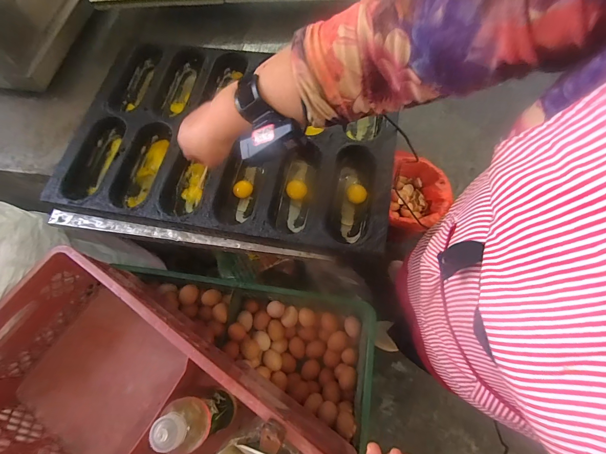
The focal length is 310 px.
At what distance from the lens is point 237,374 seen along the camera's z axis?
54.0cm

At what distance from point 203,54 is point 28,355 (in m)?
0.719

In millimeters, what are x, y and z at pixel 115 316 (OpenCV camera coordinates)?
(-401, 192, 659)

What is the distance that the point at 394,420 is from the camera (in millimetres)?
1038

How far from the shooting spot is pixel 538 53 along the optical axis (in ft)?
0.634

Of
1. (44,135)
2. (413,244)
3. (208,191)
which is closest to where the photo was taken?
(208,191)

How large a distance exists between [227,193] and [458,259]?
396 millimetres

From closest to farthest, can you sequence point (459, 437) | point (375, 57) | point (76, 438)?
point (375, 57) < point (76, 438) < point (459, 437)

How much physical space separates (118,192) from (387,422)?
1.058 meters

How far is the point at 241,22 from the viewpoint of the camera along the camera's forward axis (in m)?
0.743

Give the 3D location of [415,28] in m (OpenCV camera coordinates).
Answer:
(0.084, -0.148, 0.228)

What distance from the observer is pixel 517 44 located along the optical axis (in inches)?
7.63

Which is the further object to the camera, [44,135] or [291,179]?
[44,135]

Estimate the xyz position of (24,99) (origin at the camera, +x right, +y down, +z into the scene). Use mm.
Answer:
(-662, -302, 731)

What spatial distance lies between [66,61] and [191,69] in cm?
33.3

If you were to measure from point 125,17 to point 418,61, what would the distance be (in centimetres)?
77.3

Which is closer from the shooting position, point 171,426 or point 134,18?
point 171,426

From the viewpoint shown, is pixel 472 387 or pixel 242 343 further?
pixel 242 343

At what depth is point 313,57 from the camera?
277 mm

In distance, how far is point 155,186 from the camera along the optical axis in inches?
21.11

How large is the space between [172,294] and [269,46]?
0.628 m

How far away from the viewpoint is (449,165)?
4.327 ft

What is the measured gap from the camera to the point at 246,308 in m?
0.779
